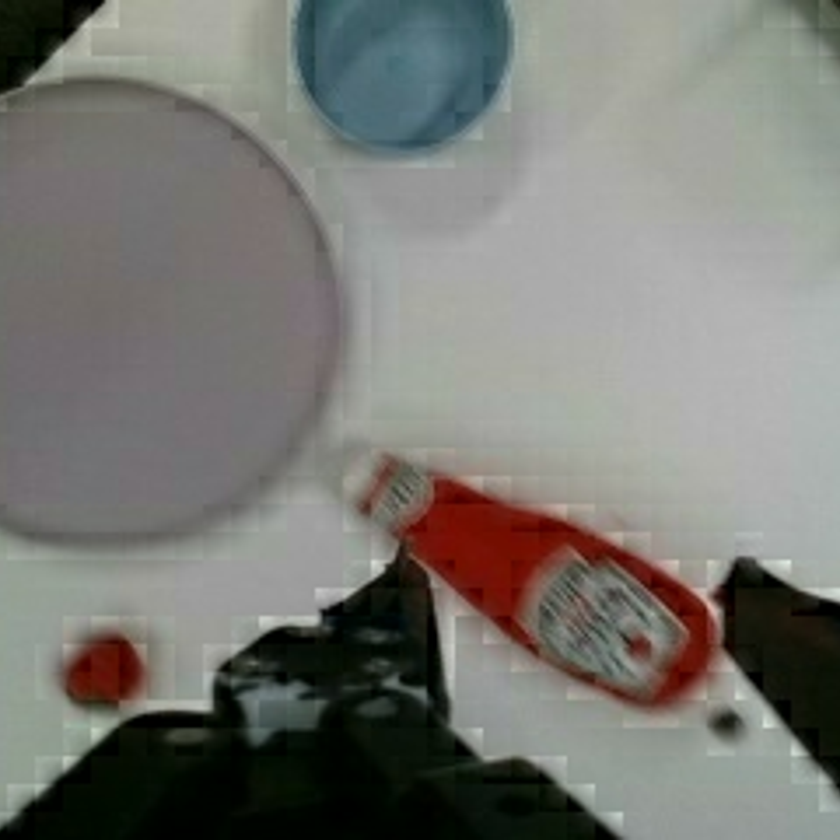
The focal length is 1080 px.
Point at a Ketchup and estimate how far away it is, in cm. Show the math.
Location: (491, 554)
Opposite edges: (361, 493), (708, 667)
Span in the image = sqrt((708 - 361)^2 + (667 - 493)^2) = 388 px
True span ≈ 19.1 cm
Distance from the camera = focal length * true span / span in the image = 1080 * 19.1 / 388 = 53.2 cm
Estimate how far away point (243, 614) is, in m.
0.57
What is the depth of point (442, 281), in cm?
57.3
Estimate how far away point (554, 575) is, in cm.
52.3
